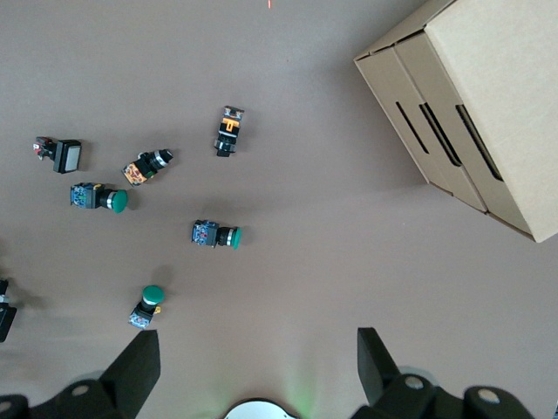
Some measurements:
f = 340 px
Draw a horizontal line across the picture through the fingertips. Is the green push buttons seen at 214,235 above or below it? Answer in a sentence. The green push buttons seen at 214,235 appears above the fingertips in the picture.
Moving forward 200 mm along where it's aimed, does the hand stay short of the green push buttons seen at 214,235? yes
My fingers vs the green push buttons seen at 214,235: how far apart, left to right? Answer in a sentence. Seen from the wrist camera, the green push buttons seen at 214,235 is offset from the fingertips by 96 mm left.
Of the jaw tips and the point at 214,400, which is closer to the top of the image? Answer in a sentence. The jaw tips are nearer the top of the image than the point at 214,400.
